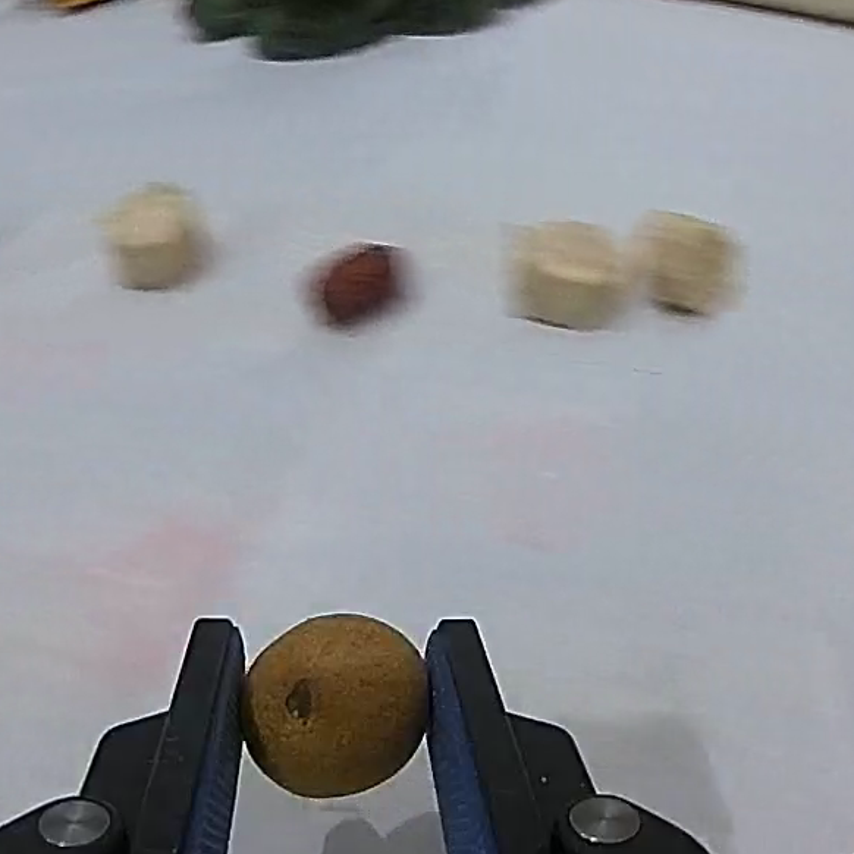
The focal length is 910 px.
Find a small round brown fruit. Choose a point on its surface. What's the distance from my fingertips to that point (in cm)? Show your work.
Where the fingertips would meet: pixel (324, 671), depth ≈ 12.9 cm
Small round brown fruit: pixel (338, 687), depth ≈ 10.7 cm
Forward = object depth − fingertip depth = 10.7 − 12.9 = -2.2 cm
Right of the fingertips ≈ 0.2 cm
Down from the fingertips ≈ -0.4 cm
Total distance = √(forward² + right² + down²) = √((-2.2)² + 0.2² + (-0.4)²) = 2.2 cm
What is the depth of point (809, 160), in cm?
28.3
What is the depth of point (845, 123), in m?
0.299
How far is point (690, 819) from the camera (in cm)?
14.2
